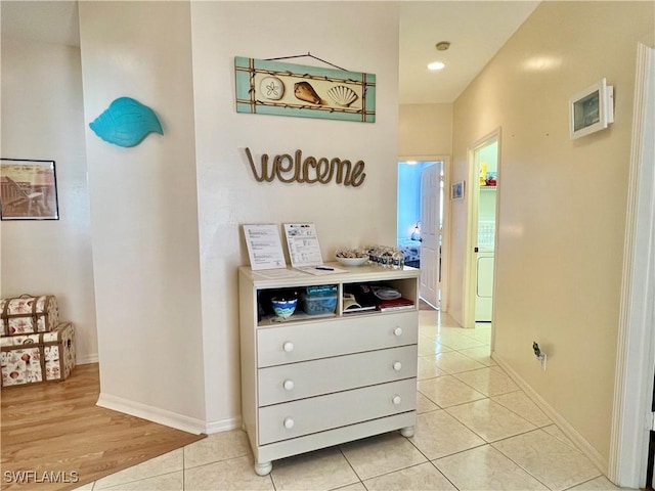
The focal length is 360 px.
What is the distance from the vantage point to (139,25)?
208cm

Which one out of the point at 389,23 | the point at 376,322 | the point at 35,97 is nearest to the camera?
the point at 376,322

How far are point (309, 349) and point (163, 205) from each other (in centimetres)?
120

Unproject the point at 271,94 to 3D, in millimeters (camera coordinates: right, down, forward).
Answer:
(-324, -877, 2096)

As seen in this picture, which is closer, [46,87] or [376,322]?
[376,322]

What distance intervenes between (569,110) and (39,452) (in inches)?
138

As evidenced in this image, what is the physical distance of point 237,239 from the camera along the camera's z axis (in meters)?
2.09

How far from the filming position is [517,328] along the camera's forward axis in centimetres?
281

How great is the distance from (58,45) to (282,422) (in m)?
3.33

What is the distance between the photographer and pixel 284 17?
2.11 m

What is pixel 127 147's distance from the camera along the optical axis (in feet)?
7.07

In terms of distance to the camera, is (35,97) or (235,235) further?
(35,97)

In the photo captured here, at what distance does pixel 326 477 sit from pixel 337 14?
2.58 metres

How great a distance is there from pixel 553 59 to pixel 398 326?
6.43ft

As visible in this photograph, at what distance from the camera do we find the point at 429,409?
2365 millimetres

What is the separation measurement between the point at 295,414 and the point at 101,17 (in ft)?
8.33

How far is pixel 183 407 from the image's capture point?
7.14ft

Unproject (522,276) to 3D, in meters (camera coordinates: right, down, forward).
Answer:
(1.48, 0.24, 2.74)

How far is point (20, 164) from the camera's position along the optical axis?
9.39ft

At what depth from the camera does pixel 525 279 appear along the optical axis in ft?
8.82

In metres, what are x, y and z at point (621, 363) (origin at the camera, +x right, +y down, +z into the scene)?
(1.35, 0.54, 1.65)

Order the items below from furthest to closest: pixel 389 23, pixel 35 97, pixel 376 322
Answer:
1. pixel 35 97
2. pixel 389 23
3. pixel 376 322

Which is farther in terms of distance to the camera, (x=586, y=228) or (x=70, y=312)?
(x=70, y=312)
